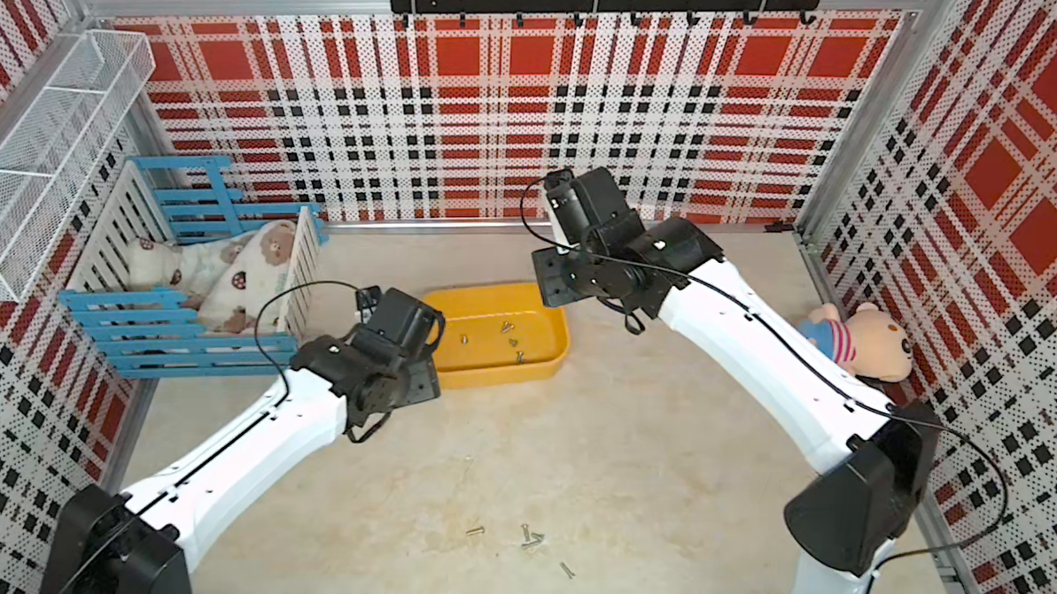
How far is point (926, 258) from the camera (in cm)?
96.4
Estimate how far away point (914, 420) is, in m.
0.47
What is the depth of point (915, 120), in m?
0.99
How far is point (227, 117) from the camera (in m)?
1.10
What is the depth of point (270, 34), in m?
0.98
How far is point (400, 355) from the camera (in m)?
0.64
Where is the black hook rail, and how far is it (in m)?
(750, 2), 0.905 m
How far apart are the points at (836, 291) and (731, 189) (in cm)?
26.9
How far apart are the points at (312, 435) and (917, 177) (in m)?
0.96
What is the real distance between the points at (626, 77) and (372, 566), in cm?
82.5
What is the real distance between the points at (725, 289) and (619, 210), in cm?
12.8
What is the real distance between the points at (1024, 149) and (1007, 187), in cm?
4.8
